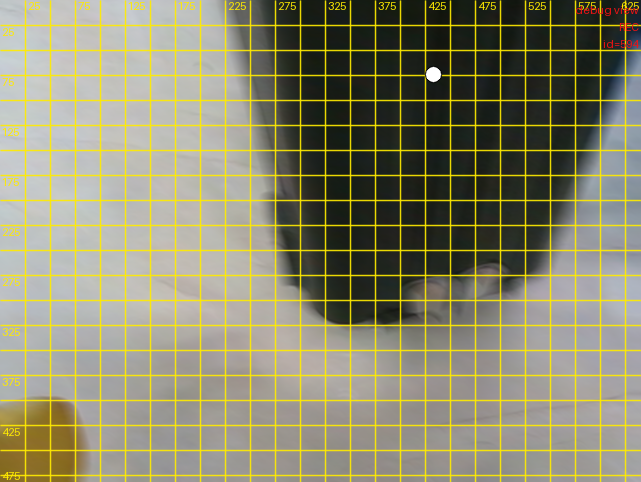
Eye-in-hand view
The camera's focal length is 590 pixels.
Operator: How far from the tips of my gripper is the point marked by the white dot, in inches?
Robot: 2.2 in.
